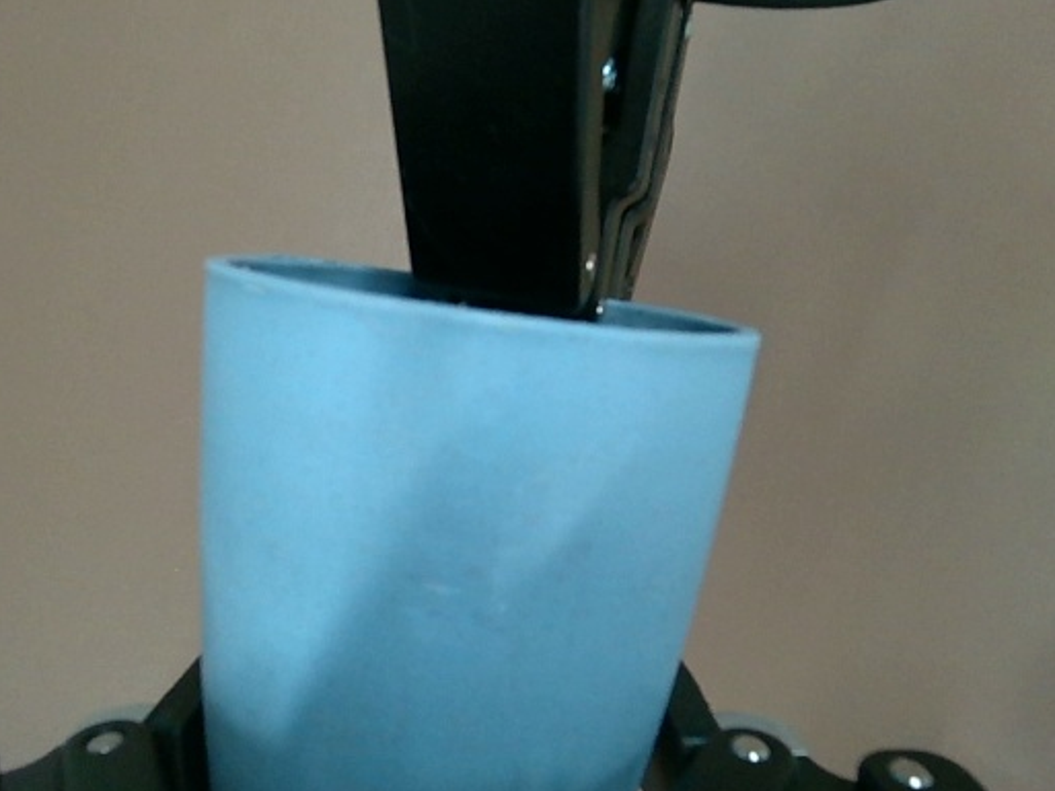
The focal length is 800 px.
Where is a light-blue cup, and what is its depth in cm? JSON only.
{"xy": [461, 502], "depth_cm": 8.8}
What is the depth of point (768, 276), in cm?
55.0
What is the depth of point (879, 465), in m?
0.539
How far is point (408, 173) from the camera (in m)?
0.137
